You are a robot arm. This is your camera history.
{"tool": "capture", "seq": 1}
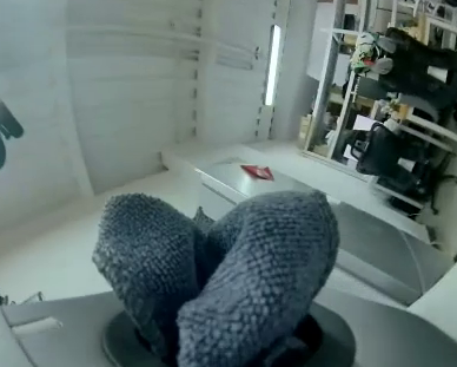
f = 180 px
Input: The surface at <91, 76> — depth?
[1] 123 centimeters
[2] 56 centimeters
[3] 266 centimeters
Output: [1] 123 centimeters
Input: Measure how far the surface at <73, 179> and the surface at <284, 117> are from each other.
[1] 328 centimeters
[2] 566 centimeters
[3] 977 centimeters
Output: [1] 328 centimeters
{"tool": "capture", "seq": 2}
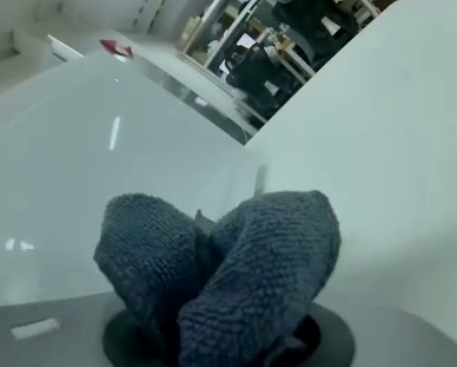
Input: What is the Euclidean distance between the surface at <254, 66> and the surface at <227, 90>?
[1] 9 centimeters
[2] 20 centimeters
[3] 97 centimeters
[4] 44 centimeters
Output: [3] 97 centimeters
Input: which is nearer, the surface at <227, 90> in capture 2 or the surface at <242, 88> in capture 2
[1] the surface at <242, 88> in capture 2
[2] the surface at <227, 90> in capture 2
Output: [1] the surface at <242, 88> in capture 2
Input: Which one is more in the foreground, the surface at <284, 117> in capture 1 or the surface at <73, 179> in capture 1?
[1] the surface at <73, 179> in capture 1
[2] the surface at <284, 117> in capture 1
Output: [1] the surface at <73, 179> in capture 1
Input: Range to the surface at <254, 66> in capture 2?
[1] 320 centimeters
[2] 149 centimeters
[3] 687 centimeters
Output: [2] 149 centimeters
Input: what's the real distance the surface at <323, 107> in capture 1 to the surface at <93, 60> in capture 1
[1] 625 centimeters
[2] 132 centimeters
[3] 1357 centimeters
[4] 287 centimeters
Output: [4] 287 centimeters
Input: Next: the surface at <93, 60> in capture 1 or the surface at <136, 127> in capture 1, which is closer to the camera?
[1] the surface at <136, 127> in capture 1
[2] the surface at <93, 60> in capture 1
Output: [2] the surface at <93, 60> in capture 1
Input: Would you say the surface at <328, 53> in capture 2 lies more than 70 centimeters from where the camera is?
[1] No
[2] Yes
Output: [2] Yes
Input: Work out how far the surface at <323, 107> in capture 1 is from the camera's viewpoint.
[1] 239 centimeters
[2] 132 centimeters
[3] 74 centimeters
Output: [1] 239 centimeters
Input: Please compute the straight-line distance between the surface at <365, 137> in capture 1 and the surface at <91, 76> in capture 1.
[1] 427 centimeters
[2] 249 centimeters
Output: [2] 249 centimeters
